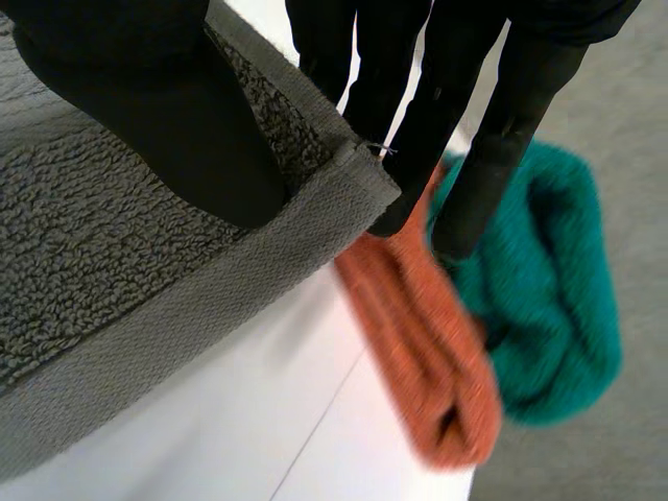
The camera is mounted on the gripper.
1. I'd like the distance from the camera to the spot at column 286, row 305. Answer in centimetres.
22.6 centimetres.
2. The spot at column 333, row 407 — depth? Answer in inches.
8.7 inches.
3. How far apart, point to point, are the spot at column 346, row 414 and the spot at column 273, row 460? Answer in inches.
2.1 inches.
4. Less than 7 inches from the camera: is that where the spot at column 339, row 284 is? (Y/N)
N.
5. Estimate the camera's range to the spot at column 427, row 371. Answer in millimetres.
238 millimetres.
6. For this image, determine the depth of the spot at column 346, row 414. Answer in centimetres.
22.6 centimetres.
